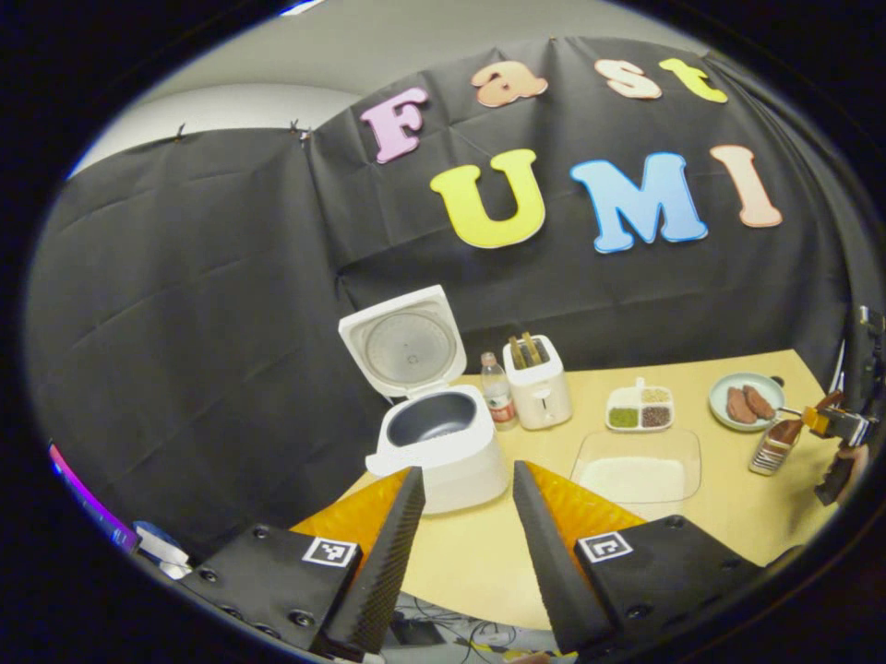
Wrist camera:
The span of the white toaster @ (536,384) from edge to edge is 13.5 centimetres.
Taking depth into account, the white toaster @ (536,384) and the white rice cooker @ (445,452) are 30.1 centimetres apart.
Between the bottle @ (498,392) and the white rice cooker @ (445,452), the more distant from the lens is the bottle.
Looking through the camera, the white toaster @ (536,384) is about 67.5 centimetres away.
